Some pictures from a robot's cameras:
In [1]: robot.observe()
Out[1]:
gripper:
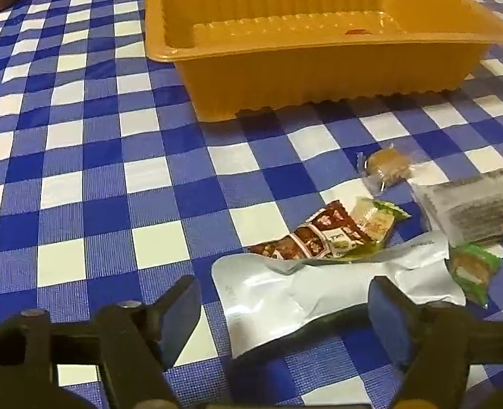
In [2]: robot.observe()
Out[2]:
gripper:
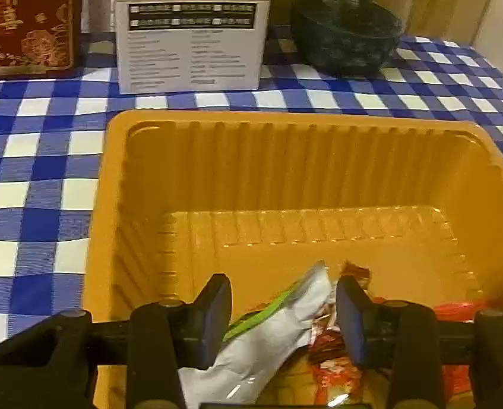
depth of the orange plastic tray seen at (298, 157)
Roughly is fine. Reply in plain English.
It's roughly 30cm from the lens.
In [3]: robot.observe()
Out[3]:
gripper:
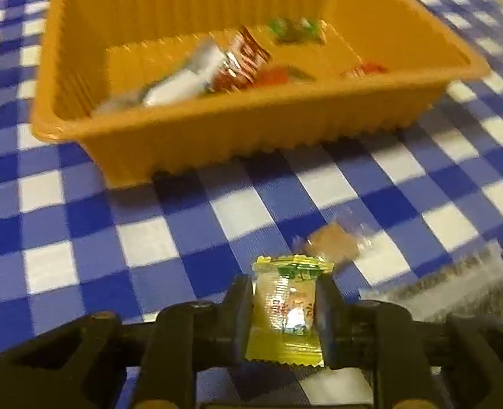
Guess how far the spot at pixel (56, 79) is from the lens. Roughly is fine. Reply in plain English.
Depth: 22cm.
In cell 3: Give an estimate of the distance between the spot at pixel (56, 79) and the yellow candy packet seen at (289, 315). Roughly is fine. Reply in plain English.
I'd say 17cm.
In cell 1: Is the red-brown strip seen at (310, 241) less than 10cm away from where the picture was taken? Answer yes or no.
no
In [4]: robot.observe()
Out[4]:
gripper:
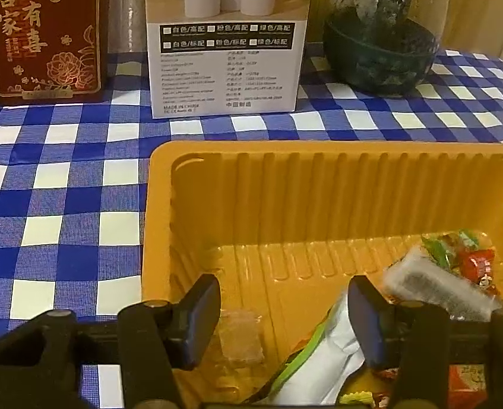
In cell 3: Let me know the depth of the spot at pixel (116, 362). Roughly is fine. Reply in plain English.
Roughly 9cm from the viewpoint.
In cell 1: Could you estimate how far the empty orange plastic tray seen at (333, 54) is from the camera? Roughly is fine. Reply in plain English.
27cm or so.
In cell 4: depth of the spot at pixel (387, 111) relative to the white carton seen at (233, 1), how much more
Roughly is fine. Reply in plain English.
11cm more distance.
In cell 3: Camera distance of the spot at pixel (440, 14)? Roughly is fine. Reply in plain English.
44cm, roughly.
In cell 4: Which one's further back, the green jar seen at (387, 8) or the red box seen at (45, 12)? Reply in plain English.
It would be the green jar.
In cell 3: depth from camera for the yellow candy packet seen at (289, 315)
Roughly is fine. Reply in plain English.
Estimated at 14cm.
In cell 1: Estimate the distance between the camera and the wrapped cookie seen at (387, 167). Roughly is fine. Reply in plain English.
It's about 26cm away.
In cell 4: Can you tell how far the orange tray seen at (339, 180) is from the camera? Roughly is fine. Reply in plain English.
Looks like 28cm.
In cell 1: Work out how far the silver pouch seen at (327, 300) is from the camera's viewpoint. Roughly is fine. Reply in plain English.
Close to 19cm.
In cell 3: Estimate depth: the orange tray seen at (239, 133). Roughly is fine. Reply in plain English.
That's 25cm.
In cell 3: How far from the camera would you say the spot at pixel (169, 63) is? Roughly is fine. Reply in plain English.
34cm or so.
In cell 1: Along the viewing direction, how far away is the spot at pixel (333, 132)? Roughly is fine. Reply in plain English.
30cm or so.
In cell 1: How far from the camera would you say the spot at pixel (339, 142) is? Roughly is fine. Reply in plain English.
I'd say 29cm.
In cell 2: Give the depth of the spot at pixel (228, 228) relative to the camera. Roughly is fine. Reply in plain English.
It's roughly 30cm from the lens.
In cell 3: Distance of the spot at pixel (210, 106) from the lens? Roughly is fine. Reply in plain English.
It's 20cm away.
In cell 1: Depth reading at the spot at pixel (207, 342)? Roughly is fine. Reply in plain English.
It's roughly 19cm from the lens.
